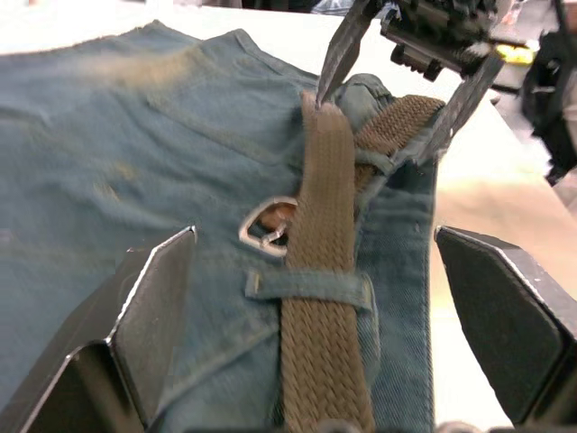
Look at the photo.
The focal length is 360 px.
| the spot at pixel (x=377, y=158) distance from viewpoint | 26 cm |
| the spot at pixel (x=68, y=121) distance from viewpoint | 28 cm |
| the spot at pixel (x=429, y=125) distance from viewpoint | 29 cm |
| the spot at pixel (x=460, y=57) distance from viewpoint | 21 cm |
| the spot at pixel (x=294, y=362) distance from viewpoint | 15 cm |
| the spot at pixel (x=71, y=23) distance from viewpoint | 51 cm |
